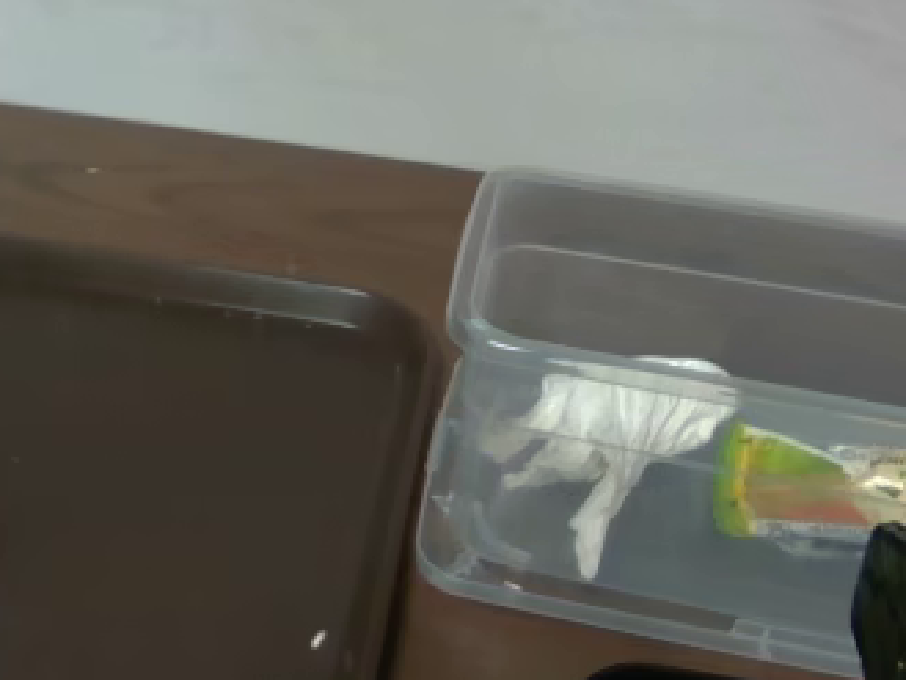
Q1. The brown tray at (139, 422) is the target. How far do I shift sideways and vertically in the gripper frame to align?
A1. 10.7 centimetres to the left, 13.3 centimetres down

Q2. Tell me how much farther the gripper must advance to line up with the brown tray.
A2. approx. 23.6 centimetres

